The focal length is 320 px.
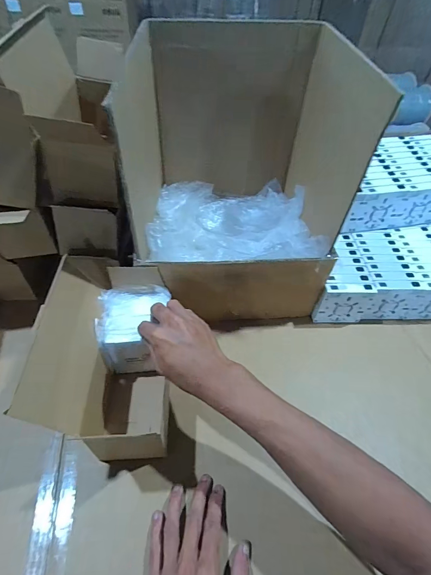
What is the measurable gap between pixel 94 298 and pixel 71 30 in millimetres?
2405

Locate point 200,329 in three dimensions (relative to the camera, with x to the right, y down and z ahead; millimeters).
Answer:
(-18, 50, 379)

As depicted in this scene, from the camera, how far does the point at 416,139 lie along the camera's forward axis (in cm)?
70.0

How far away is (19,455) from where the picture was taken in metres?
0.421

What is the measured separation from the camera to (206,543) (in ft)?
1.139

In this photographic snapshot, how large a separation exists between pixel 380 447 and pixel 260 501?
8.34 inches

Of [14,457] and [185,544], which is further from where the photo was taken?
[14,457]

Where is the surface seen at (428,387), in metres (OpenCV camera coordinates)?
(0.346, 0.163, 0.519)

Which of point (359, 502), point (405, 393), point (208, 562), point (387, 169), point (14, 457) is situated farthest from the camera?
point (387, 169)

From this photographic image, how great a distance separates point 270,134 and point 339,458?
57.1cm

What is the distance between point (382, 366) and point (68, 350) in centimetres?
50.8

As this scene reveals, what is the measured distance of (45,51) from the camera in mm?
449

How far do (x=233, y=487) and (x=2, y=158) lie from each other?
49.7cm

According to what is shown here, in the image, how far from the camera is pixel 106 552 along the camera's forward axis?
0.369 m

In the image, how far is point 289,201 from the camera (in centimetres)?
63.8

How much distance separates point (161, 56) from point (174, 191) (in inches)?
8.89

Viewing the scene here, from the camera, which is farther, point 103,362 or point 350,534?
point 103,362

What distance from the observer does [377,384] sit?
0.543m

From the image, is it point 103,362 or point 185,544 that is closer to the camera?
point 185,544

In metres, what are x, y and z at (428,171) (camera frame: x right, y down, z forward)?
(0.414, -0.226, 0.620)

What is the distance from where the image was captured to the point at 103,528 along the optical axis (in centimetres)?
38.2

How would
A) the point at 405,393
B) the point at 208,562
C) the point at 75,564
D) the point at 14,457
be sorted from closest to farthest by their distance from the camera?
the point at 208,562
the point at 75,564
the point at 14,457
the point at 405,393

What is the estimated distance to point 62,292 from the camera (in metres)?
0.409
